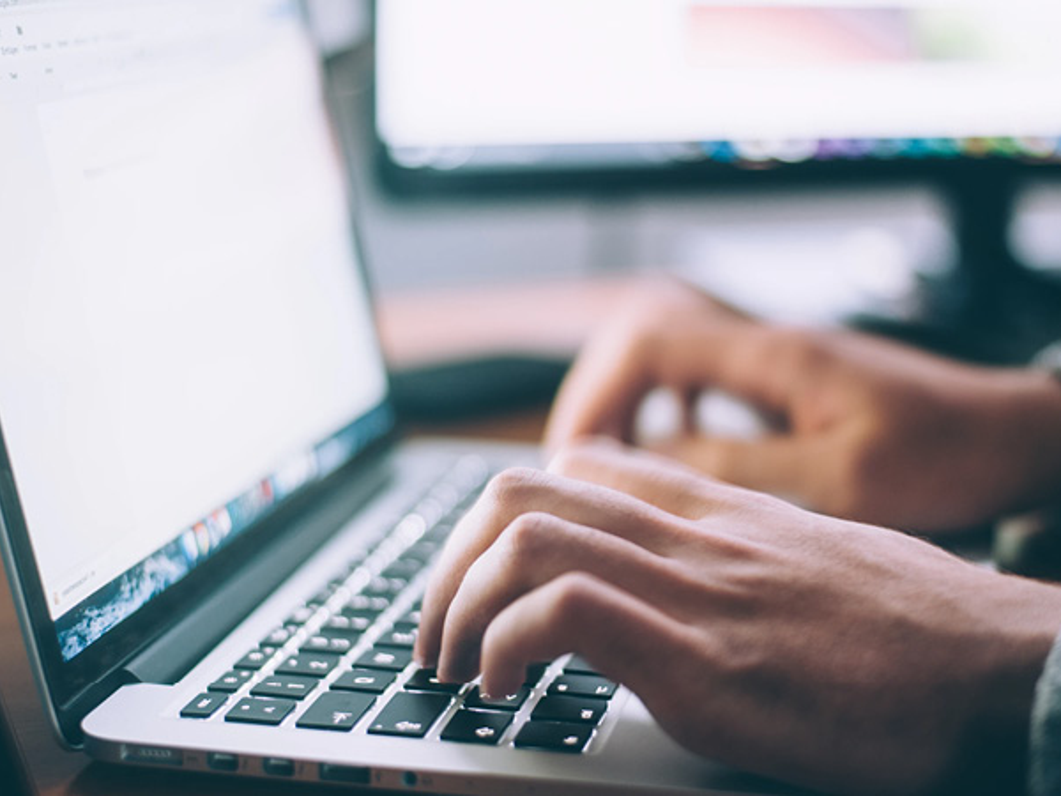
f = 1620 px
Operator: How far off is the laptop keyboard at 377,664 from whoever took this picture?
Robot: Around 41.4 cm.
Operator: Estimate how far from the lens the keyboard key at 409,715 is.
Robot: Around 39.0 cm.
